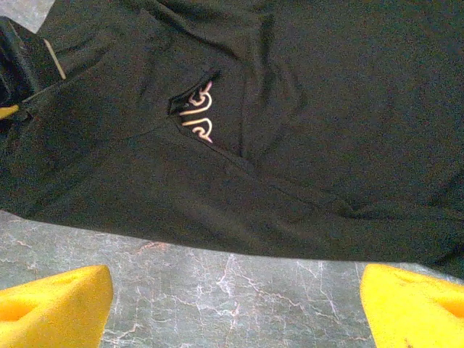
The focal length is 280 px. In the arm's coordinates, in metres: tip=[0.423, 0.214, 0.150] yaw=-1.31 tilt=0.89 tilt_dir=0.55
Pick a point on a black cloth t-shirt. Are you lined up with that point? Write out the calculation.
Black cloth t-shirt: pixel (270, 128)
Spot straight below the gripper: (294, 283)
Error right in the picture ≈ -0.011 m
Error up in the picture ≈ 0.129 m
Picture right, in the arm's axes = (cos(yaw), sin(yaw)) = (cos(-1.31), sin(-1.31)) = (0.258, -0.966)
Picture up, in the arm's axes = (-sin(yaw), cos(yaw)) = (0.966, 0.258)
Move = error right * picture right + error up * picture up = -0.011 * (0.258, -0.966) + 0.129 * (0.966, 0.258) = (0.122, 0.044) m
New position = tip + move = (0.423, 0.214) + (0.122, 0.044) = (0.545, 0.258) m
Distance to move = sqrt(0.122^2 + 0.044^2) = 0.130 m
Lined up (within 0.02 m)? 0.130 >= 0.02, so no
